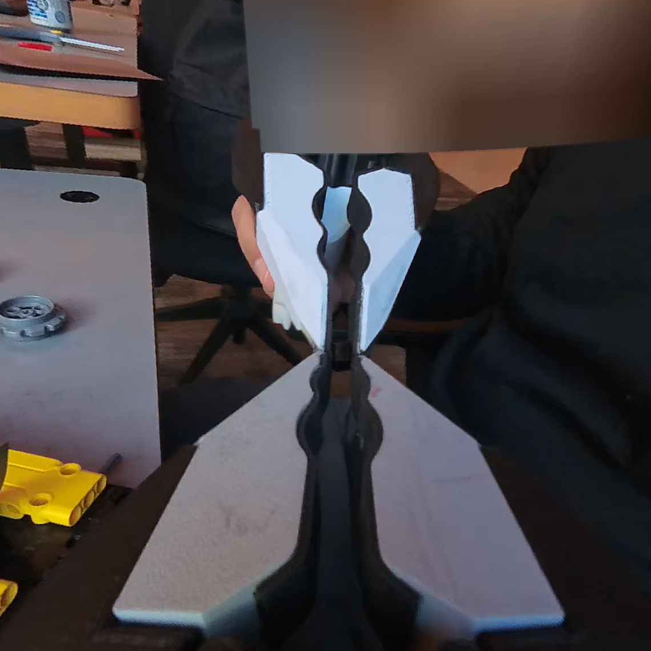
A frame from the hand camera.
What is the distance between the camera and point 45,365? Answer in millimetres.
Around 268 millimetres

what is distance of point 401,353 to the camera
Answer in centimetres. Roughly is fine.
Around 163 centimetres

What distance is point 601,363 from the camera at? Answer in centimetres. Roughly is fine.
Around 21 centimetres

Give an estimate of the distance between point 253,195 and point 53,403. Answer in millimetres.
Around 156 millimetres

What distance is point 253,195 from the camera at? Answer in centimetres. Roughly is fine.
Around 19 centimetres

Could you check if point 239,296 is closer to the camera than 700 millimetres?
No

